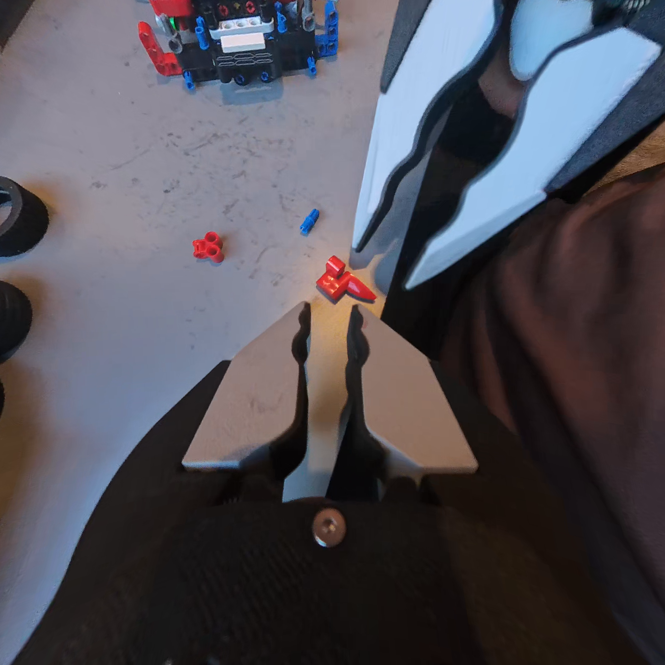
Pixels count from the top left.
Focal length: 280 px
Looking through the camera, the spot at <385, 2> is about 20.4 cm away.
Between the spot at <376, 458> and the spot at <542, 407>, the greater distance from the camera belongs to the spot at <542, 407>.
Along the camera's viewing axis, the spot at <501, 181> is 10.4 cm out.
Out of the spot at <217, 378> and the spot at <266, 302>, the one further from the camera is the spot at <266, 302>.
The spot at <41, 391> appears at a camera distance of 14.3 cm.
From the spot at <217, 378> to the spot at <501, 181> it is 12.3 cm.
